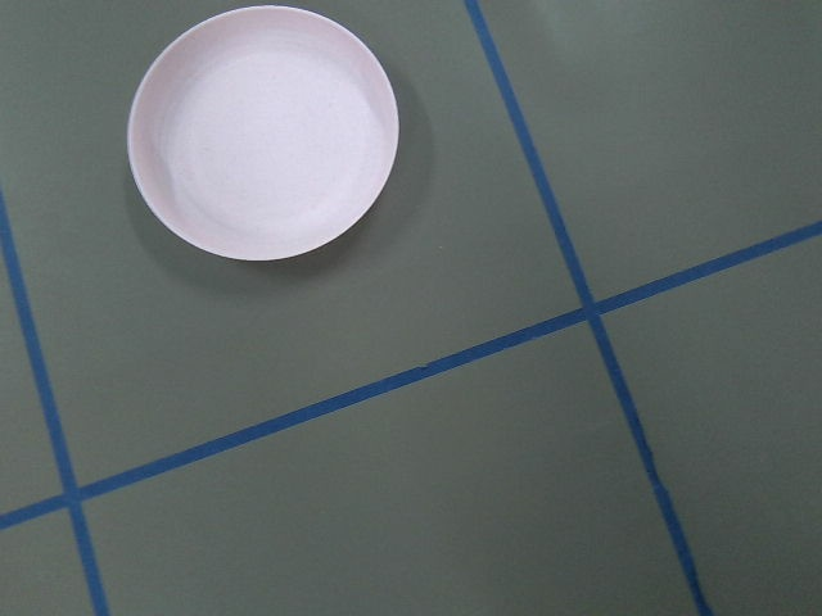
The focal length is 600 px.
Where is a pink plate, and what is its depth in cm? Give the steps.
Pixel: (263, 131)
Edge pixels: (127, 132), (398, 132)
Span in the image = 398 - 127 = 271 px
True span: about 20.1 cm
Depth = focal length * true span / span in the image = 600 * 20.1 / 271 = 44.5 cm
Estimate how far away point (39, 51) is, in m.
0.48
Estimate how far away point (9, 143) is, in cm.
46.4
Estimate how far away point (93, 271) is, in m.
0.45
